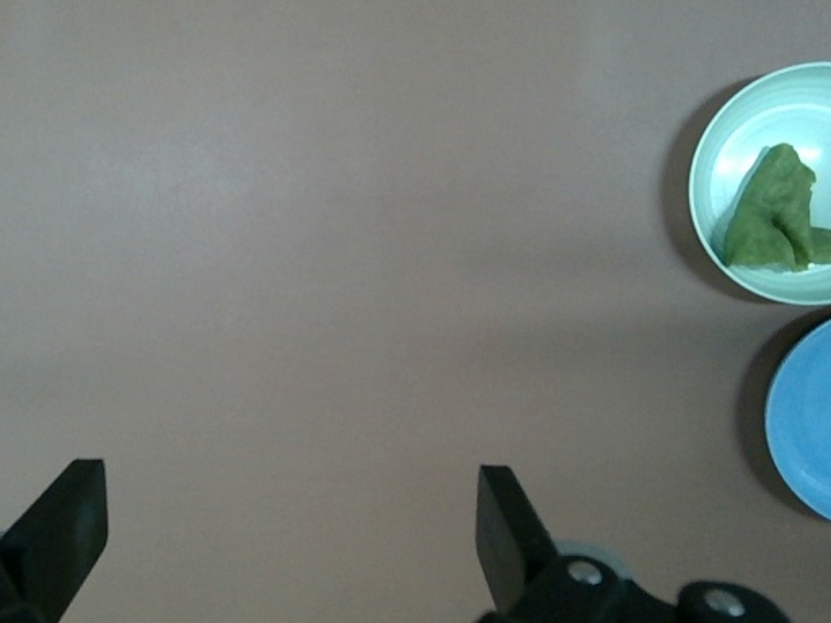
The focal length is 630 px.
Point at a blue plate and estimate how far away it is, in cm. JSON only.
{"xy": [807, 405], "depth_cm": 54.3}
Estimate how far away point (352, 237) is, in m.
0.579
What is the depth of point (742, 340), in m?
0.553
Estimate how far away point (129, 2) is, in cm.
58.3
